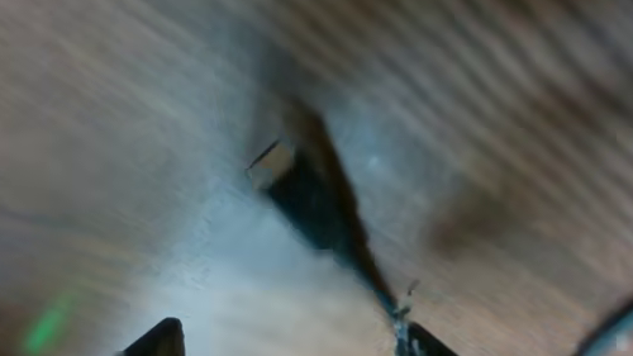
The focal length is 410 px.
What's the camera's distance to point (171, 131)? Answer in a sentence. The depth is 9.7 centimetres.
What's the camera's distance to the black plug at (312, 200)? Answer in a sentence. The depth is 10.1 centimetres.
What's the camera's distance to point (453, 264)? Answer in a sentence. The depth is 10.4 centimetres.
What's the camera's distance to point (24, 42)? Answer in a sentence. The depth is 9.0 centimetres.
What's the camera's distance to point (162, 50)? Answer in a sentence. The depth is 8.4 centimetres.
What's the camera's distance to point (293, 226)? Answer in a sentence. The depth is 10.8 centimetres.
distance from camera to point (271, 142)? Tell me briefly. Close to 9.3 centimetres.
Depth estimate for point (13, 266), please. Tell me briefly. Around 15.9 centimetres.
